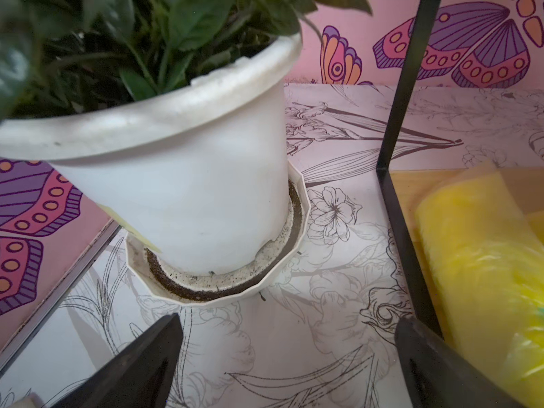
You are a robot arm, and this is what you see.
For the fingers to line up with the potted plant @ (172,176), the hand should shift 2 inches to the left.
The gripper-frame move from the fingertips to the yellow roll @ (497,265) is 4 inches to the right, 0 inches up and 1 inch forward.
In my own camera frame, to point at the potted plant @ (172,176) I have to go up.
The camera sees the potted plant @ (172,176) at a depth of 4 inches.
